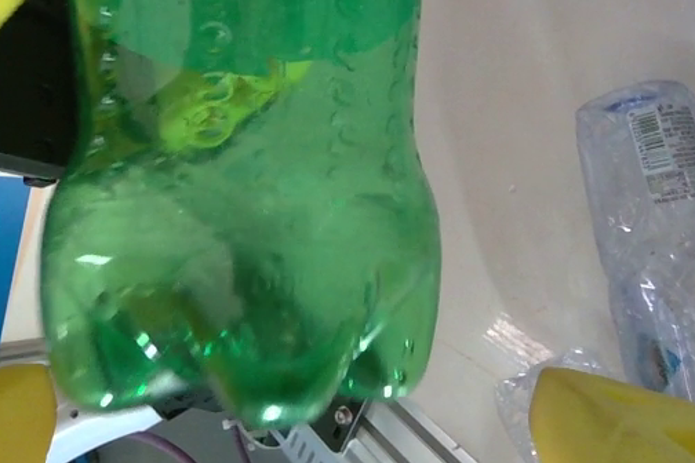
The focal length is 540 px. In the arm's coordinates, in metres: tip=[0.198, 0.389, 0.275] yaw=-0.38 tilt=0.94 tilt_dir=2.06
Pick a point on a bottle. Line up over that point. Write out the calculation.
Bottle: pixel (654, 181)
Spot straight below the gripper: (635, 305)
Gap right in the image ≈ 0.009 m
Gap up in the image ≈ 0.054 m
Image right, in the arm's axes = (cos(yaw), sin(yaw)) = (cos(-0.38), sin(-0.38)) = (0.929, -0.371)
Image up, in the arm's axes = (-sin(yaw), cos(yaw)) = (0.371, 0.929)
Move = gap right * image right + gap up * image up = 0.009 * (0.929, -0.371) + 0.054 * (0.371, 0.929) = (0.028, 0.047) m
Goal = tip + move = (0.198, 0.389) + (0.028, 0.047) = (0.226, 0.436) m
Distance to move = sqrt(0.028^2 + 0.047^2) = 0.055 m
Lined up before moving (within 0.02 m)? 0.055 >= 0.02, so no
